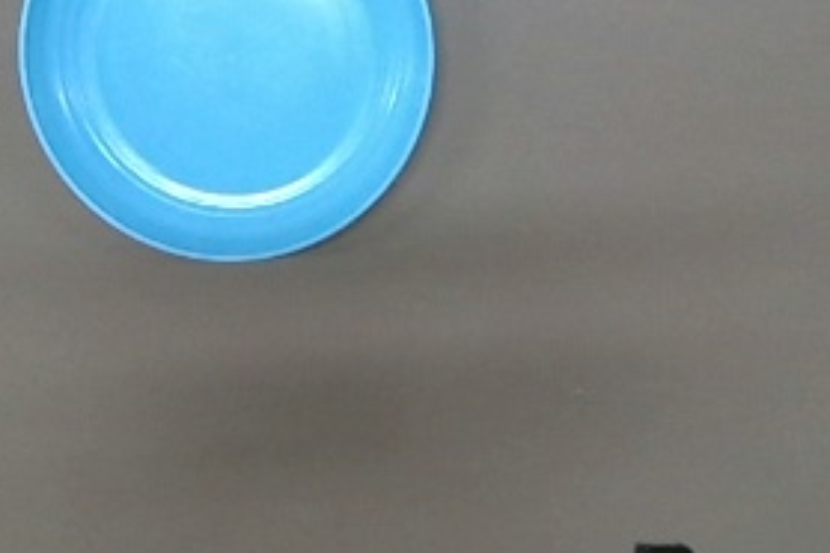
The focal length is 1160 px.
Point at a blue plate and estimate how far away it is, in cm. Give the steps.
Location: (224, 46)
Opposite edges: (19, 53), (432, 53)
Size in pixels = 432 − 19 = 413 px
Real size ≈ 19.7 cm
Depth = focal length × real size ÷ size in pixels = 1160 × 19.7 ÷ 413 = 55.3 cm
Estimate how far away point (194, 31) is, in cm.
56.0
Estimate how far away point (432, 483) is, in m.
0.60
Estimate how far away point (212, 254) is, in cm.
55.9
